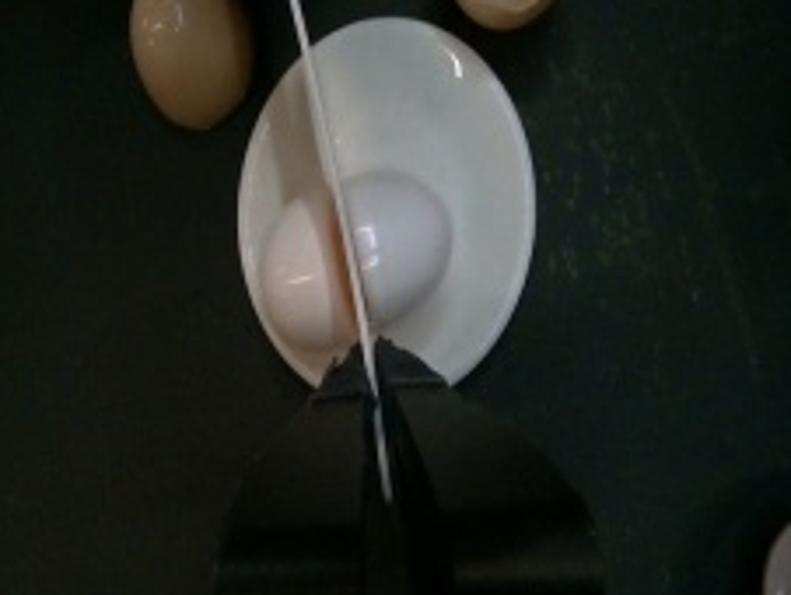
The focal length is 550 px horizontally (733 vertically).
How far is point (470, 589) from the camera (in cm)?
7.3
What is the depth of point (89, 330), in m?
0.211
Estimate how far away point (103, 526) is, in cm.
20.3
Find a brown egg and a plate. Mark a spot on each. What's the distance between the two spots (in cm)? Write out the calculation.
Brown egg: pixel (194, 40), depth ≈ 18.7 cm
Plate: pixel (397, 96), depth ≈ 19.0 cm
Offset across the image ≈ 7.1 cm
Depth offset = 19.0 − 18.7 = 0.3 cm
Total distance = √(offset across the image² + depth offset²) = √(7.1² + 0.3²) = 7.1 cm
